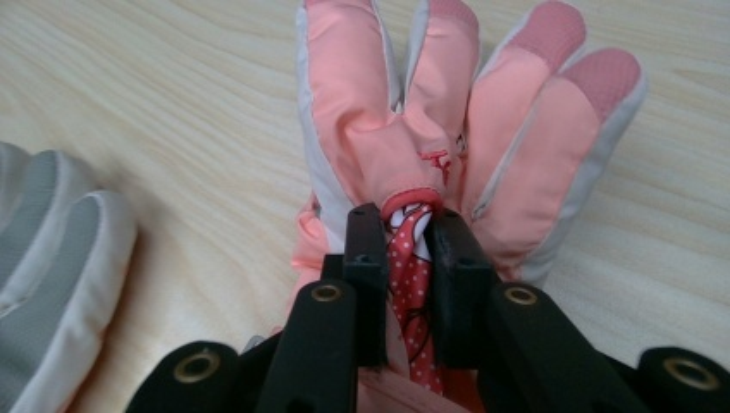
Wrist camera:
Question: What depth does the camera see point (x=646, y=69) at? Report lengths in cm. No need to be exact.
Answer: 15 cm

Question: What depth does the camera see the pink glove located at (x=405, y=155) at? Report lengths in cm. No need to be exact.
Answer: 9 cm

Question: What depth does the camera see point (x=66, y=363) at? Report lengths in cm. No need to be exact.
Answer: 13 cm

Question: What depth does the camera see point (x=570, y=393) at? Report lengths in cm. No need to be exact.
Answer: 5 cm

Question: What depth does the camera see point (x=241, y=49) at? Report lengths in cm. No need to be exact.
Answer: 21 cm

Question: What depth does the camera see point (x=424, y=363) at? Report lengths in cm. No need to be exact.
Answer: 8 cm

